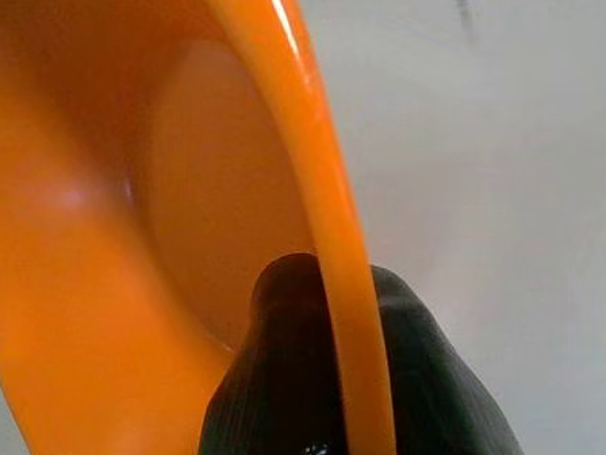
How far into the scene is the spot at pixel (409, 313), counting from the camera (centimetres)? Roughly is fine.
Around 7 cm.
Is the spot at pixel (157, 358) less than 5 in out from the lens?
No.
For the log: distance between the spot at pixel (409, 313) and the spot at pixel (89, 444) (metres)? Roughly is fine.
That's roughly 0.14 m.
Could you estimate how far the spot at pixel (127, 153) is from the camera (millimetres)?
Estimated at 168 mm.
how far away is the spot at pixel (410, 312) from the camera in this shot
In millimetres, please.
Roughly 68 mm from the viewpoint.
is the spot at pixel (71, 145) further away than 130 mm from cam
Yes.
